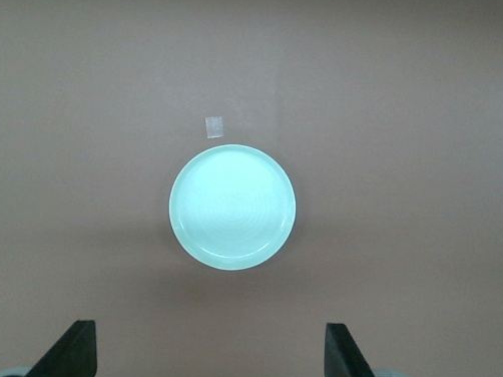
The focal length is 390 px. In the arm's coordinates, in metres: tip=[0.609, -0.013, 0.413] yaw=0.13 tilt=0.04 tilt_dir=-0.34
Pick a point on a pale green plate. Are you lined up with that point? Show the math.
Pale green plate: pixel (230, 196)
Going straight down, the gripper lands at: (219, 197)
Offset right in the picture ≈ 0.016 m
Offset up in the picture ≈ 0.002 m
Picture right, in the arm's axes = (cos(yaw), sin(yaw)) = (cos(0.13), sin(0.13)) = (0.992, 0.130)
Picture up, in the arm's axes = (-sin(yaw), cos(yaw)) = (-0.130, 0.992)
Move = offset right × picture right + offset up × picture up = 0.016 × (0.992, 0.130) + 0.002 × (-0.130, 0.992) = (0.016, 0.004) m
Goal = tip + move = (0.609, -0.013) + (0.016, 0.004) = (0.625, -0.009) m
Length of the move = √(0.016² + 0.004²) = 0.016 m
Lined up (within 0.02 m)? 0.016 < 0.02, so yes
